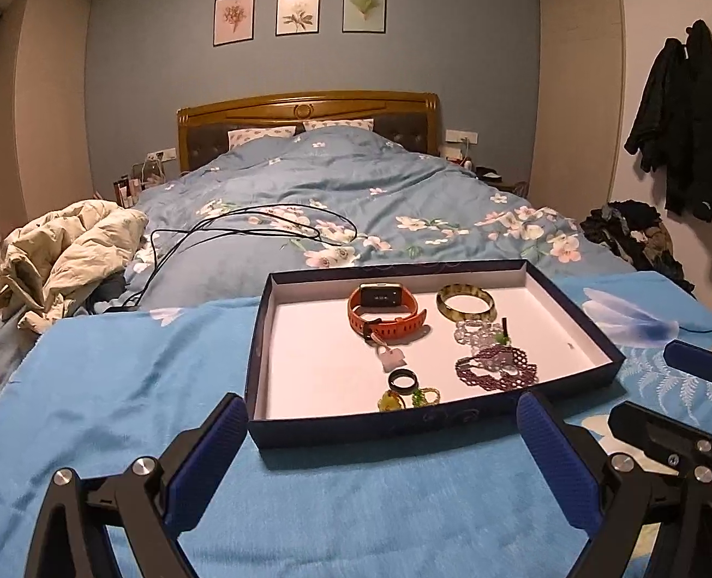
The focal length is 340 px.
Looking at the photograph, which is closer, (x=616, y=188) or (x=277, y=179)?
(x=277, y=179)

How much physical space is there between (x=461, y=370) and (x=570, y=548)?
16.4 cm

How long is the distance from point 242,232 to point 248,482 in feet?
1.755

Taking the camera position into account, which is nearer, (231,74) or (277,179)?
(277,179)

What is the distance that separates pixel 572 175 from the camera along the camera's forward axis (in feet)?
6.136

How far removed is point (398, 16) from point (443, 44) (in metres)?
0.384

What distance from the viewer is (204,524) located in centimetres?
14.5

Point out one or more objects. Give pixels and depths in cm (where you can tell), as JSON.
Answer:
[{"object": "black cable", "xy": [248, 224]}, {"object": "yellow-green bangle", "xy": [465, 300]}, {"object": "orange watch", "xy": [386, 309], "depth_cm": 33.3}, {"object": "purple bead bracelet", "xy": [497, 368]}, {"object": "blue floral duvet", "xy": [352, 190], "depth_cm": 116.3}, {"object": "black ring", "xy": [399, 379]}]

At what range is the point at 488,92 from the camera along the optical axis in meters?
2.043

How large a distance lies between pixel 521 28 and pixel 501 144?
1.033 metres

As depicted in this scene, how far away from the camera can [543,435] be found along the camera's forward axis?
83mm

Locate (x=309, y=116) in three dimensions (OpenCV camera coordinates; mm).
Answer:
(-322, -1139, 2002)

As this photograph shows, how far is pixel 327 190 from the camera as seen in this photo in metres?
1.101

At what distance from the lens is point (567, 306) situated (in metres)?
0.295

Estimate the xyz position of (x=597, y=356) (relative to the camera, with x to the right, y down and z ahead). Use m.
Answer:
(0.221, 0.062, 0.246)

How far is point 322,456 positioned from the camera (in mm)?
195

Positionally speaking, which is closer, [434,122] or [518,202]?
[518,202]

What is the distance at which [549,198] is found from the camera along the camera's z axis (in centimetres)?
217.0
